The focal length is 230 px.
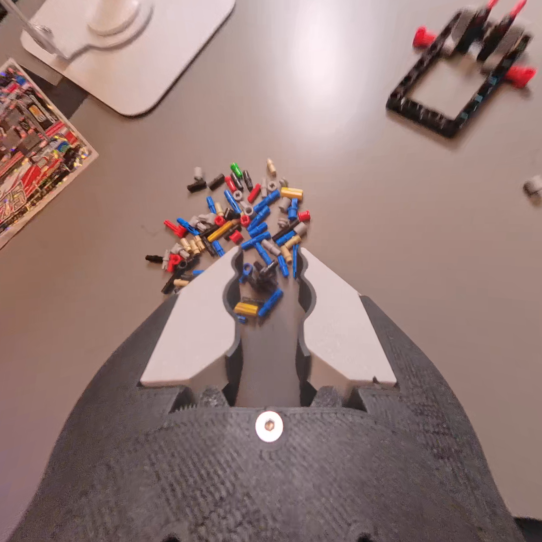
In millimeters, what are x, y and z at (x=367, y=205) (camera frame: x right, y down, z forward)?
(71, -49, 167)

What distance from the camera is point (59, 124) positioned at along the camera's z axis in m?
0.23

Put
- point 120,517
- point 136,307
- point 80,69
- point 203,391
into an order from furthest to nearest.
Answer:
1. point 80,69
2. point 136,307
3. point 203,391
4. point 120,517

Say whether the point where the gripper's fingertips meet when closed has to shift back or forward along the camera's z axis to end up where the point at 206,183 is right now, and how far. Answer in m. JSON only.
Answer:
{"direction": "forward", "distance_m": 0.041}

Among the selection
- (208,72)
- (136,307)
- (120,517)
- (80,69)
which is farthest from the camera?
(80,69)

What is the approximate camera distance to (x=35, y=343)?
0.19 m

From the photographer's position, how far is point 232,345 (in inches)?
2.87

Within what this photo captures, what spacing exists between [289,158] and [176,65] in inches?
6.03

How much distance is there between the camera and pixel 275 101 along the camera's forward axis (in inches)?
7.72

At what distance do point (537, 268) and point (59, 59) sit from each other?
0.47 m

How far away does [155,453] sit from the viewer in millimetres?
46

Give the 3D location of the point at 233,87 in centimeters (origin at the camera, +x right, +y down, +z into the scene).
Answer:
(-3.4, -16.7, 20.6)

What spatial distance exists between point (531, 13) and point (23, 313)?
18.68 inches

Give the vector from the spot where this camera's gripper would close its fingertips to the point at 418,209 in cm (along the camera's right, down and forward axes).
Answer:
(10.4, -2.9, 0.8)

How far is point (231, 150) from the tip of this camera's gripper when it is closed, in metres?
0.10

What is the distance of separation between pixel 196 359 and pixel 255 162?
16.8 cm

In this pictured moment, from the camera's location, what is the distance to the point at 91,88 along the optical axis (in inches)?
9.11

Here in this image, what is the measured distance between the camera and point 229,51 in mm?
214

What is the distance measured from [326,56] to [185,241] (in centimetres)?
19.8

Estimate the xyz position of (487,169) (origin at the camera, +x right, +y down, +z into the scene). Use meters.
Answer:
(0.149, -0.070, 0.157)

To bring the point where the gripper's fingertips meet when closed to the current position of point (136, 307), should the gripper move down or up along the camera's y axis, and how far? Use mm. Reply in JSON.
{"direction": "down", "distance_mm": 44}

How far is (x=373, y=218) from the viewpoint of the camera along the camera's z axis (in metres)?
0.17

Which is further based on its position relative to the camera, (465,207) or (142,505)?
(465,207)

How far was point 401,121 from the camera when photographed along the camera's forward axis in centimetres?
17.4

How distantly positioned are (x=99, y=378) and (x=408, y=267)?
0.17 metres

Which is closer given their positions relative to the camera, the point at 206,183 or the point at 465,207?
the point at 465,207

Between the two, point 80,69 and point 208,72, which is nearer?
point 208,72
